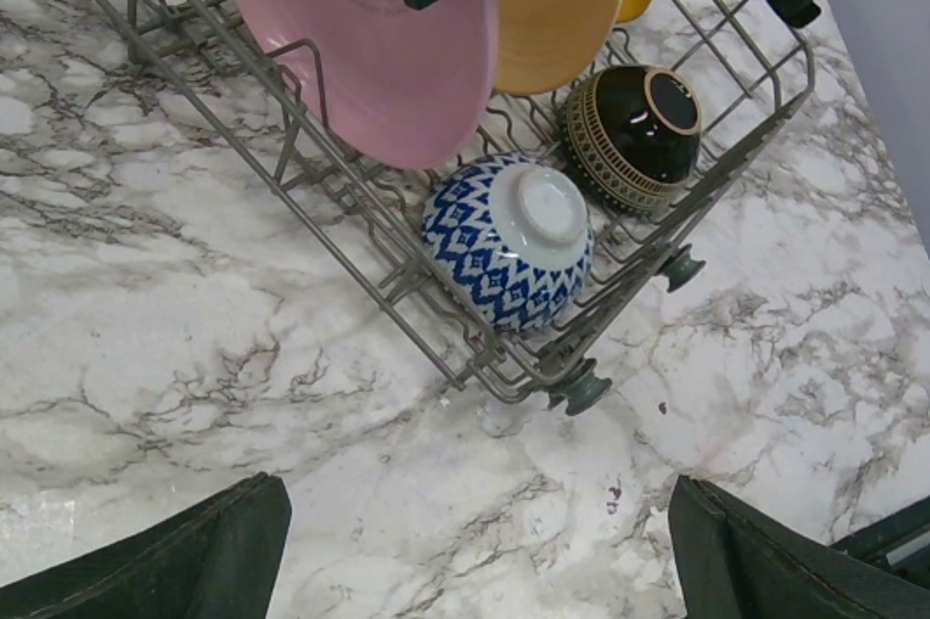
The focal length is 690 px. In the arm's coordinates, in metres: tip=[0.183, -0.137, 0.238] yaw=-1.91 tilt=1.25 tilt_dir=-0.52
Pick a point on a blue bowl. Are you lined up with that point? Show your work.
Blue bowl: pixel (507, 226)
Spot straight below the gripper: (275, 577)
Error right in the image ≈ 0.095 m
Error up in the image ≈ 0.194 m
Image right, in the arm's axes = (cos(yaw), sin(yaw)) = (cos(-1.91), sin(-1.91)) = (-0.333, -0.943)
Image up, in the arm's axes = (-sin(yaw), cos(yaw)) = (0.943, -0.333)
Move = error right × image right + error up × image up = 0.095 × (-0.333, -0.943) + 0.194 × (0.943, -0.333) = (0.151, -0.154) m
Goal = tip + move = (0.183, -0.137) + (0.151, -0.154) = (0.334, -0.291) m
Length of the move = √(0.151² + (-0.154)²) = 0.216 m
Lined up (within 0.02 m)? 0.216 ≥ 0.02, so no
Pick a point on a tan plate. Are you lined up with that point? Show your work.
Tan plate: pixel (555, 23)
Spot straight below the gripper: (275, 577)
Error right in the image ≈ 0.106 m
Error up in the image ≈ 0.315 m
Image right, in the arm's axes = (cos(yaw), sin(yaw)) = (cos(-1.91), sin(-1.91)) = (-0.333, -0.943)
Image up, in the arm's axes = (-sin(yaw), cos(yaw)) = (0.943, -0.333)
Move = error right × image right + error up × image up = 0.106 × (-0.333, -0.943) + 0.315 × (0.943, -0.333) = (0.262, -0.205) m
Goal = tip + move = (0.183, -0.137) + (0.262, -0.205) = (0.445, -0.342) m
Length of the move = √(0.262² + (-0.205)²) = 0.333 m
Lined up (within 0.02 m)? 0.333 ≥ 0.02, so no
